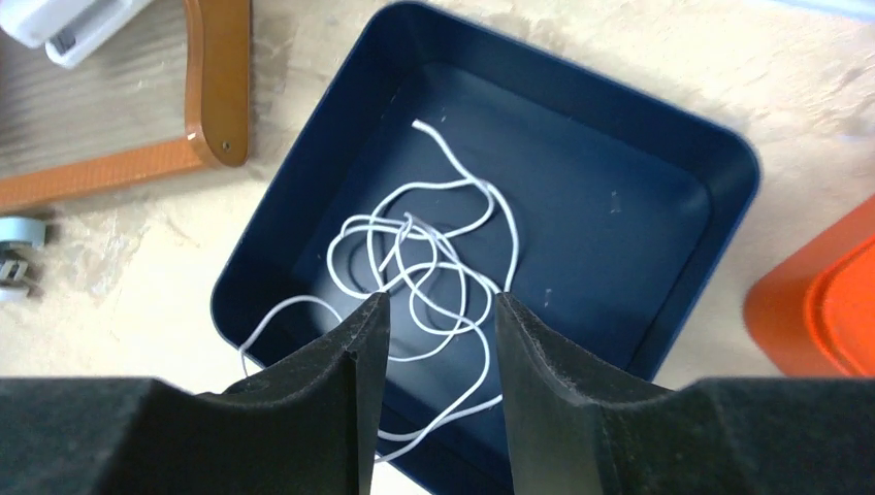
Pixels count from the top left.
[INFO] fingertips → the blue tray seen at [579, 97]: 13 cm
